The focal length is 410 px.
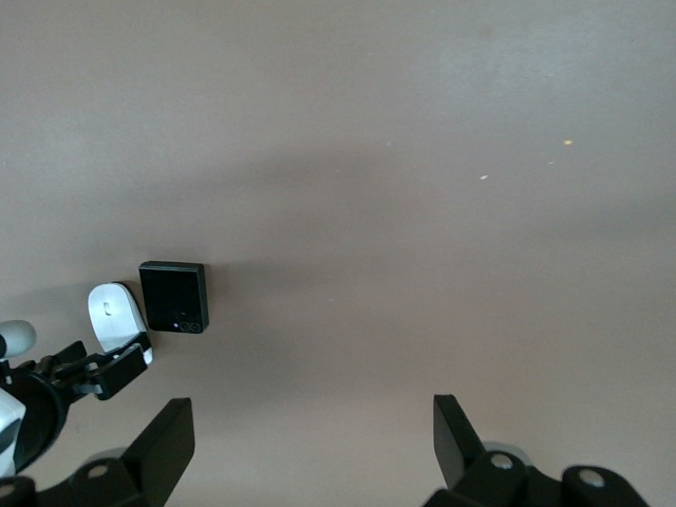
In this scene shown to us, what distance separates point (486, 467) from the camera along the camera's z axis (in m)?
0.102

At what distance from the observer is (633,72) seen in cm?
35.5

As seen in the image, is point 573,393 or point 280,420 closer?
point 573,393

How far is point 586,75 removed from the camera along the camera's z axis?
1.181 feet

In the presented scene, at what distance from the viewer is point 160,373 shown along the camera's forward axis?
0.524 m

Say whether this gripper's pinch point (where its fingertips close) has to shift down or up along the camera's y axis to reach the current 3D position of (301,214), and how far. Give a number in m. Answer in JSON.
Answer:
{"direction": "up", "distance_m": 0.102}

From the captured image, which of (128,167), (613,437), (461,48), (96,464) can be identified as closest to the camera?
(96,464)

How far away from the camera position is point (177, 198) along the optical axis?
0.444 m

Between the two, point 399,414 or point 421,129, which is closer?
point 421,129

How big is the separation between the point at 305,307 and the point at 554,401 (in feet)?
1.009

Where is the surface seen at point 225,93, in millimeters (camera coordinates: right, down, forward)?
(-114, -160, 402)

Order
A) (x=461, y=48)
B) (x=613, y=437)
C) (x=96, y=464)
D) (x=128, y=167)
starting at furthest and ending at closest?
(x=613, y=437) > (x=128, y=167) > (x=461, y=48) > (x=96, y=464)

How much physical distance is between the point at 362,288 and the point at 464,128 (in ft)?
0.639

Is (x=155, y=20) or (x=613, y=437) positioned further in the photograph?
(x=613, y=437)

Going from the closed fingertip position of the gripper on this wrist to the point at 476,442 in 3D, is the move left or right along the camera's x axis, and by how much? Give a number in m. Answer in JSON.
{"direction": "right", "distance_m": 0.050}

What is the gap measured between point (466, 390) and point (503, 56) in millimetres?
356

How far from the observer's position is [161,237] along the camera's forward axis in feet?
1.514

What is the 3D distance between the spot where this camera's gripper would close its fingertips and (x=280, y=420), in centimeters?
40.0

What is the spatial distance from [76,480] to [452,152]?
37.6 cm

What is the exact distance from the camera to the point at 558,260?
417mm

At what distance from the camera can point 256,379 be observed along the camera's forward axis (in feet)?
1.674

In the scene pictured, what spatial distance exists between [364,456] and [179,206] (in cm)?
38.7

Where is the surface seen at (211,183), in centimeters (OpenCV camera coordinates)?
(-13.7, -7.6, 43.4)

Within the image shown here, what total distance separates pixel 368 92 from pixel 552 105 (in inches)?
6.69

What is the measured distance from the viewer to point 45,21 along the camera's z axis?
15.70 inches

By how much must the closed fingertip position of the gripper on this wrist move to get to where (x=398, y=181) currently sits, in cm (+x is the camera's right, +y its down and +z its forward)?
(6.9, -13.4, 24.6)

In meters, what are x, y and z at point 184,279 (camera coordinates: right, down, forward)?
(-0.174, 0.027, 0.453)
